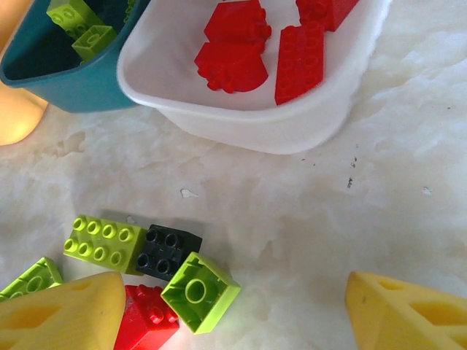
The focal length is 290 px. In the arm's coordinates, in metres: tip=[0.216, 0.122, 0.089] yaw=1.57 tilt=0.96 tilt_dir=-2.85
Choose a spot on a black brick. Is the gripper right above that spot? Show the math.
Black brick: pixel (168, 251)
Going straight down, the gripper lands at: (289, 298)
Error right in the image ≈ -0.069 m
Error up in the image ≈ 0.028 m
Image right, in the arm's axes = (cos(yaw), sin(yaw)) = (cos(1.57), sin(1.57)) = (0.001, 1.000)
Image up, in the arm's axes = (-sin(yaw), cos(yaw)) = (-1.000, 0.001)
Move = error right × image right + error up × image up = -0.069 × (0.001, 1.000) + 0.028 × (-1.000, 0.001) = (-0.028, -0.069) m
Target = tip + move = (0.216, 0.122) + (-0.028, -0.069) = (0.188, 0.053) m
Length of the move = √((-0.028)² + (-0.069)²) = 0.074 m
Lined up (within 0.02 m)? 0.074 ≥ 0.02, so no
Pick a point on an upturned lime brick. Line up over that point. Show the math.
Upturned lime brick: pixel (199, 292)
Going straight down, the gripper lands at: (289, 298)
Error right in the image ≈ -0.048 m
Error up in the image ≈ 0.004 m
Image right, in the arm's axes = (cos(yaw), sin(yaw)) = (cos(1.57), sin(1.57)) = (0.001, 1.000)
Image up, in the arm's axes = (-sin(yaw), cos(yaw)) = (-1.000, 0.001)
Move = error right × image right + error up × image up = -0.048 × (0.001, 1.000) + 0.004 × (-1.000, 0.001) = (-0.004, -0.048) m
Target = tip + move = (0.216, 0.122) + (-0.004, -0.048) = (0.212, 0.074) m
Length of the move = √((-0.004)² + (-0.048)²) = 0.048 m
Lined up before the move (within 0.02 m)? 0.048 ≥ 0.02, so no
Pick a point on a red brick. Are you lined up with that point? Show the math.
Red brick: pixel (146, 317)
Going straight down, the gripper lands at: (289, 298)
Error right in the image ≈ -0.075 m
Error up in the image ≈ -0.010 m
Image right, in the arm's axes = (cos(yaw), sin(yaw)) = (cos(1.57), sin(1.57)) = (0.001, 1.000)
Image up, in the arm's axes = (-sin(yaw), cos(yaw)) = (-1.000, 0.001)
Move = error right × image right + error up × image up = -0.075 × (0.001, 1.000) + (-0.010) × (-1.000, 0.001) = (0.010, -0.075) m
Target = tip + move = (0.216, 0.122) + (0.010, -0.075) = (0.226, 0.047) m
Length of the move = √(0.010² + (-0.075)²) = 0.076 m
Lined up (within 0.02 m)? 0.076 ≥ 0.02, so no
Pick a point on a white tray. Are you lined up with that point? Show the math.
White tray: pixel (292, 127)
Going straight down, the gripper lands at: (289, 298)
Error right in the image ≈ 0.017 m
Error up in the image ≈ 0.092 m
Image right, in the arm's axes = (cos(yaw), sin(yaw)) = (cos(1.57), sin(1.57)) = (0.001, 1.000)
Image up, in the arm's axes = (-sin(yaw), cos(yaw)) = (-1.000, 0.001)
Move = error right × image right + error up × image up = 0.017 × (0.001, 1.000) + 0.092 × (-1.000, 0.001) = (-0.092, 0.017) m
Target = tip + move = (0.216, 0.122) + (-0.092, 0.017) = (0.124, 0.139) m
Length of the move = √((-0.092)² + 0.017²) = 0.094 m
Lined up (within 0.02 m)? 0.094 ≥ 0.02, so no
